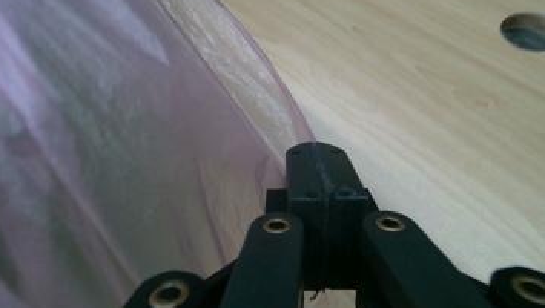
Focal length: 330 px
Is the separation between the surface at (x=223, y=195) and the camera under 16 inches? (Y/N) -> Y.
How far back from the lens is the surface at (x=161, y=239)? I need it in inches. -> About 10 inches from the camera.
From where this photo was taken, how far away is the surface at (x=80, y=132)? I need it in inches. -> The camera is 11 inches from the surface at (x=80, y=132).
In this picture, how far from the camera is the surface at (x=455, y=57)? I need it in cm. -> About 29 centimetres from the camera.
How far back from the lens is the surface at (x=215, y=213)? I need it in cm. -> Depth: 24 centimetres.
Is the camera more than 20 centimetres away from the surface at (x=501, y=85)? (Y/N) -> Y.
